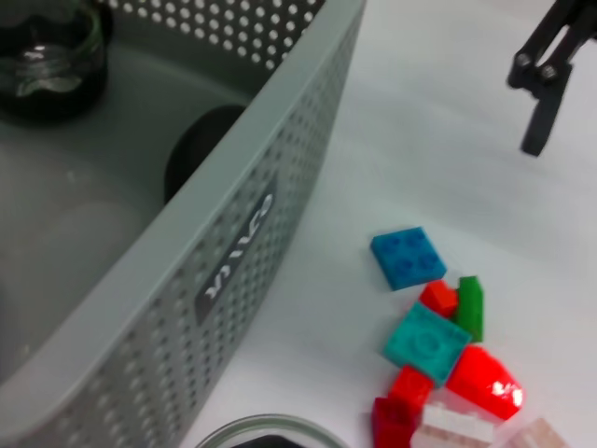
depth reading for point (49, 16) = 0.348 m
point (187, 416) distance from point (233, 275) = 0.062 m
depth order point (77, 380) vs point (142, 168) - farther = Point (142, 168)
